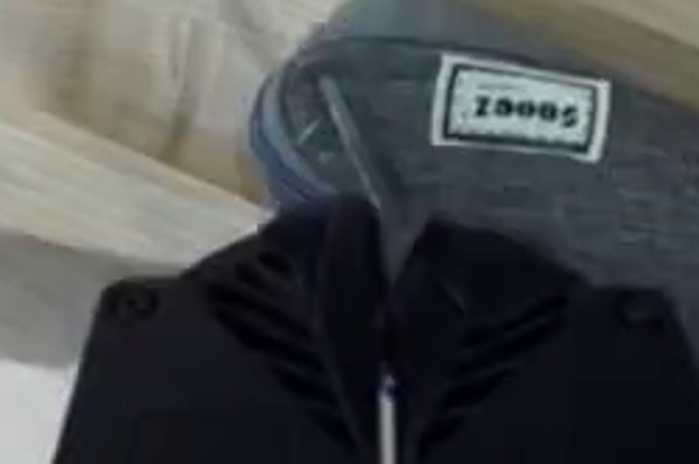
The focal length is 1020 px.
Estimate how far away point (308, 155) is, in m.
0.23
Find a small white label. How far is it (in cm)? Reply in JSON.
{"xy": [510, 107], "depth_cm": 23.0}
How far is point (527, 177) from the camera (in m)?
0.22
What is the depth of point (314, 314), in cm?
14.2
